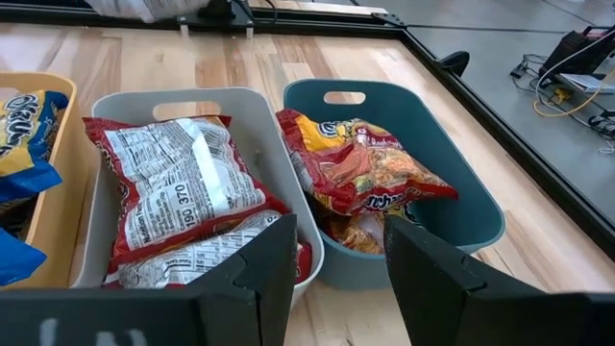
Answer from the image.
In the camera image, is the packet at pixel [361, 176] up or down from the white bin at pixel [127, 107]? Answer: down
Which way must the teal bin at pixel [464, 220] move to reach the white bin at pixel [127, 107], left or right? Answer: left
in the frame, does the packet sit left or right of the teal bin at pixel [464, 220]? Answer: left
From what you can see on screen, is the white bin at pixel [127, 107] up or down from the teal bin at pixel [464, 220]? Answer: up
